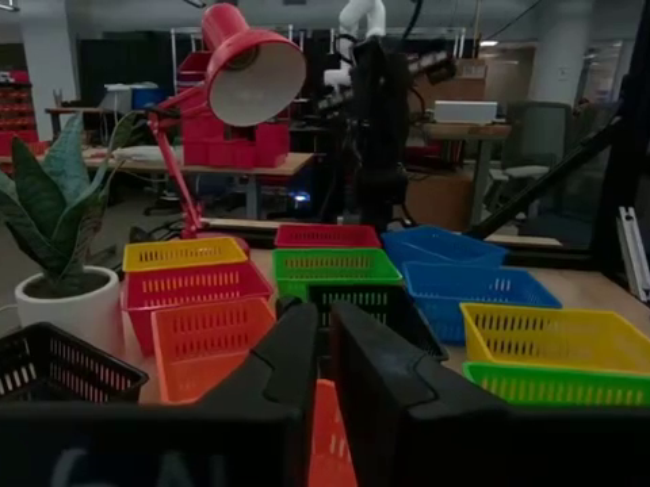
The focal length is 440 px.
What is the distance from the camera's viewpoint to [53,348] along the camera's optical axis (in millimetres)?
402

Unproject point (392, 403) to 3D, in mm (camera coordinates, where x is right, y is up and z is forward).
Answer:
(10, -24, 66)

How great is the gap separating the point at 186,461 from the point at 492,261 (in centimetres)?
69.8

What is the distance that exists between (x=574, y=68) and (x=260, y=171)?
306.9 cm

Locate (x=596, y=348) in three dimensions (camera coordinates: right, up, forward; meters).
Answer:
(0.269, -0.105, 0.454)

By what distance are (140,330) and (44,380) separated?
104mm

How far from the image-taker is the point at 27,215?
38.4cm

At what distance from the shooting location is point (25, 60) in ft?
13.62

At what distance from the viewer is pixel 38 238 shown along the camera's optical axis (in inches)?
15.30

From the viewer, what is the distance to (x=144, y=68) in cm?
417.8

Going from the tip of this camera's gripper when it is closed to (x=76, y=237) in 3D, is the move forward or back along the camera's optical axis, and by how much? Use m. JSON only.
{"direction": "forward", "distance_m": 0.291}

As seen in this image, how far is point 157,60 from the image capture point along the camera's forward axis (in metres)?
4.15

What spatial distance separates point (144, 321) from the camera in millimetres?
474

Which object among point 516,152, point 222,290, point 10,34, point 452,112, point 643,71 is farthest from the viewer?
point 10,34

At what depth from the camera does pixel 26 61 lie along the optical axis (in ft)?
13.59

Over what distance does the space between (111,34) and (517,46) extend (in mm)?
3737

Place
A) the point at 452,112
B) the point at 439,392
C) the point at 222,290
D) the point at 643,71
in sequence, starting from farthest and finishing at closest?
the point at 452,112 → the point at 643,71 → the point at 222,290 → the point at 439,392

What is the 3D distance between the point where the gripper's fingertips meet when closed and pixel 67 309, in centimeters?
38.8

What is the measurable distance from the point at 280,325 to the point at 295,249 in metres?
0.57

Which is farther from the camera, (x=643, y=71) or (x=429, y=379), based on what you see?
(x=643, y=71)

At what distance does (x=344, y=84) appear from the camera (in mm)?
616

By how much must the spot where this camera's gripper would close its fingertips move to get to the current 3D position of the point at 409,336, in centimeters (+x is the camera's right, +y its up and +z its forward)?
(8.9, -8.1, 37.6)

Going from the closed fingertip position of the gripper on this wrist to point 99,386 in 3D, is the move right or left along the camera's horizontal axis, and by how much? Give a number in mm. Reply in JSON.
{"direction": "left", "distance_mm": 204}

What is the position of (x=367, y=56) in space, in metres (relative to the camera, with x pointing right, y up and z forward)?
(0.054, 0.245, 0.579)

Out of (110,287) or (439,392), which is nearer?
(439,392)
